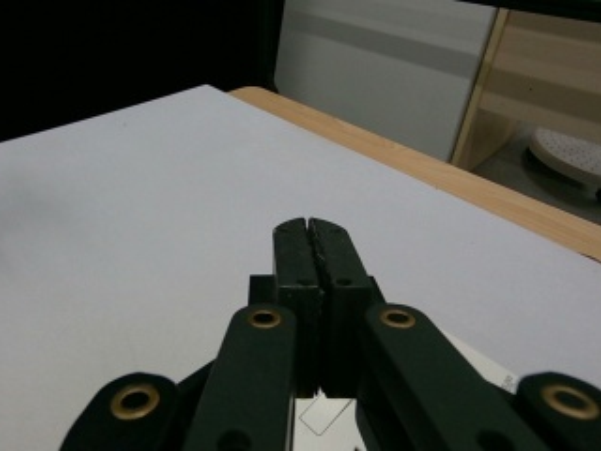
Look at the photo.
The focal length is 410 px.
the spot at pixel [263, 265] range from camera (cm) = 32.8
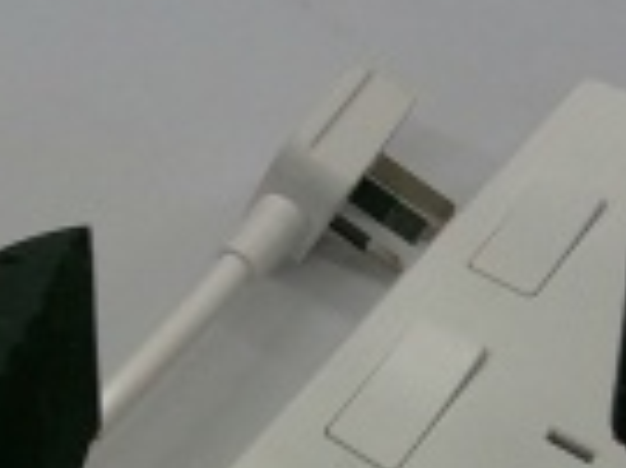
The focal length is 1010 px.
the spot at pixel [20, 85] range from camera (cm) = 27.1
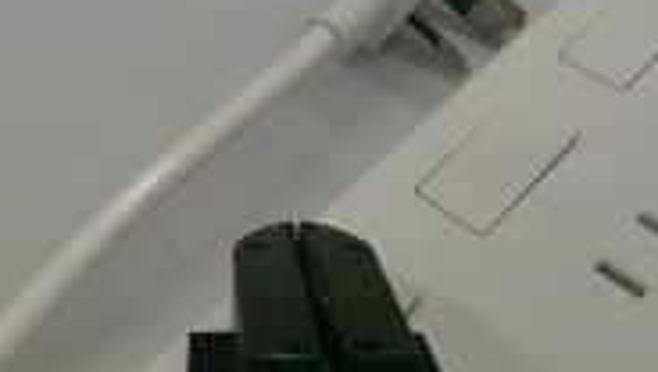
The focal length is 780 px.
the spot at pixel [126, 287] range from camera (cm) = 14.3
